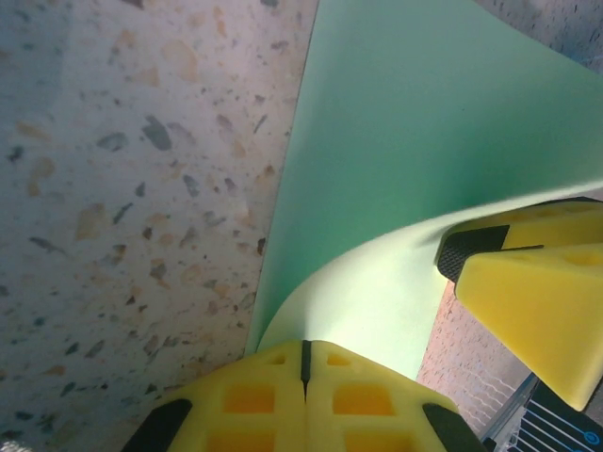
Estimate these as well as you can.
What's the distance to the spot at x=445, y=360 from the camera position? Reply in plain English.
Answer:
The camera sees the spot at x=445, y=360 at a depth of 7.4 inches.
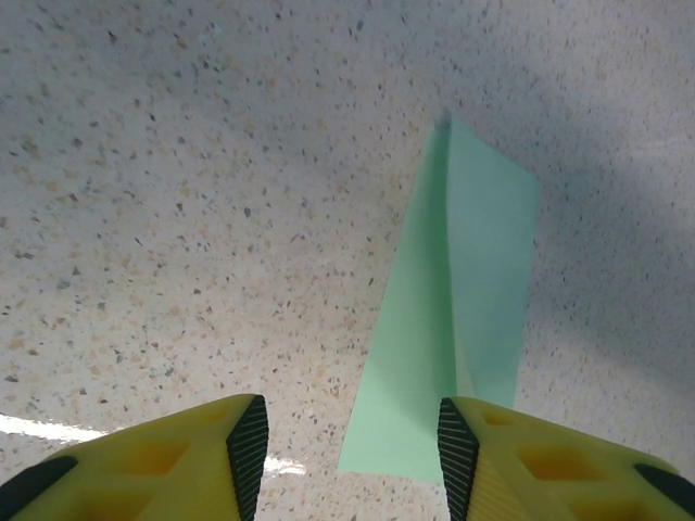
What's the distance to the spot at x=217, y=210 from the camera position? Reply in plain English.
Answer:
The camera sees the spot at x=217, y=210 at a depth of 7.0 inches.
